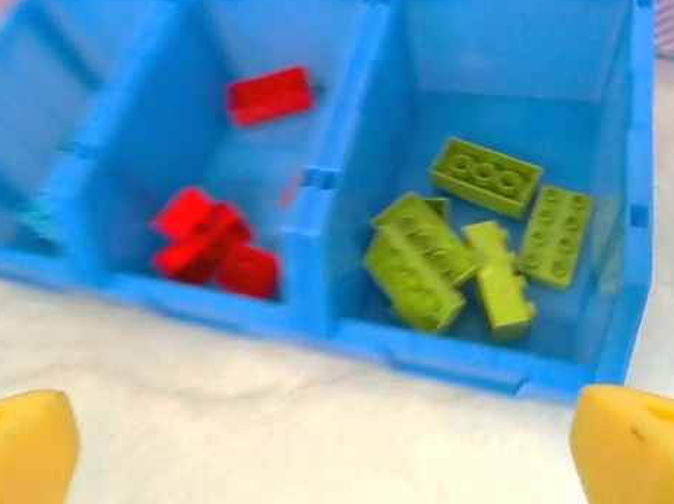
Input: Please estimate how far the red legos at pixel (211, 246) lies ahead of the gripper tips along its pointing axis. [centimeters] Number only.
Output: 26.4
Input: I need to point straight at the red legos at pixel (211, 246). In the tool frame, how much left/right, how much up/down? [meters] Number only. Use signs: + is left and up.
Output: (+0.071, -0.124)
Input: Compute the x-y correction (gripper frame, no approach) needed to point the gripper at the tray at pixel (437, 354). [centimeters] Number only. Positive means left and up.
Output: (-6.1, -12.5)
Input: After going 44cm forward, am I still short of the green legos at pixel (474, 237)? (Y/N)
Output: N
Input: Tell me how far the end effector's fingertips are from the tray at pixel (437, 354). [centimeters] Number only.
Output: 21.2
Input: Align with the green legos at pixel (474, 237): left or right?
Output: right
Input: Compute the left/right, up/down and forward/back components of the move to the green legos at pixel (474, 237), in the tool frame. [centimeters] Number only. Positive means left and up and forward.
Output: (-9.3, -9.7, +22.9)
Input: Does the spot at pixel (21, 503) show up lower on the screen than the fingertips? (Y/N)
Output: Y
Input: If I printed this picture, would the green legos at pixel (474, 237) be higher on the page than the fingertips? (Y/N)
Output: Y
